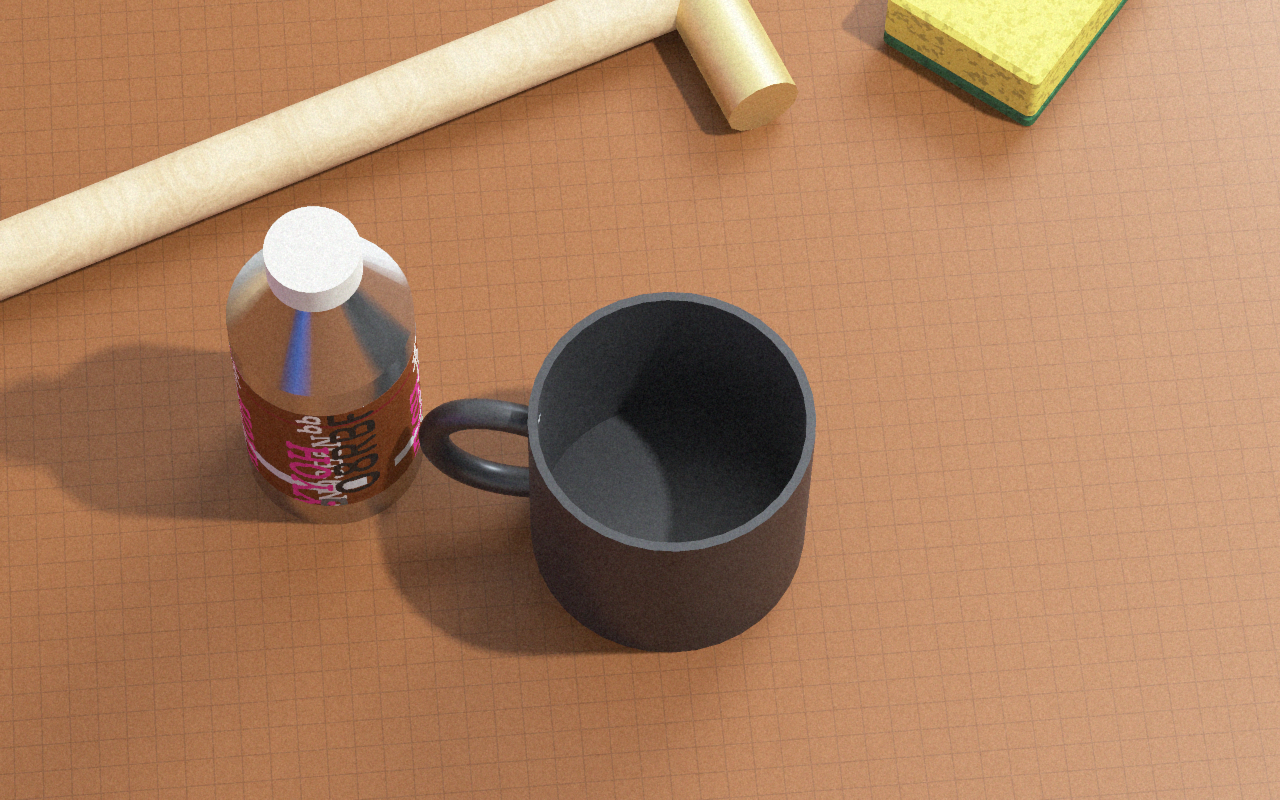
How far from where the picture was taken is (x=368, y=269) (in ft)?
4.379

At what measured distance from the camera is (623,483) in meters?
1.428

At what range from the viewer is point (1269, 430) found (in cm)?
144.4

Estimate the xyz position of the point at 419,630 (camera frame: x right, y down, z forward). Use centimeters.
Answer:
(-7.2, 7.6, 140.8)

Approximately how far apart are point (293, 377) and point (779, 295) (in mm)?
204

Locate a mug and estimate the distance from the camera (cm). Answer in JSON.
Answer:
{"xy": [655, 465], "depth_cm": 143.1}

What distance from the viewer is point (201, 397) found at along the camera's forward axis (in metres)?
1.445

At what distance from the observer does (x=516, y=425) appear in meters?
1.365

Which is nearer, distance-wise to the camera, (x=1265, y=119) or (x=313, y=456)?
(x=313, y=456)

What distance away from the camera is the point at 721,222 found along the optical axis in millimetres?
1477

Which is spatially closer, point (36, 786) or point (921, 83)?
point (36, 786)

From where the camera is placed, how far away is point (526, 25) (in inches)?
58.32

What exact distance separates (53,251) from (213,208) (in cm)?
5.7

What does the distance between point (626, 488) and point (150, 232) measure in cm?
18.5

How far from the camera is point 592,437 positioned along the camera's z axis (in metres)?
1.436

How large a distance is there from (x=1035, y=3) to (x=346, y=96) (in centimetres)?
24.0

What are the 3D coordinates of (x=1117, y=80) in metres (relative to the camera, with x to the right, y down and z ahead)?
(0.167, -0.112, 1.504)
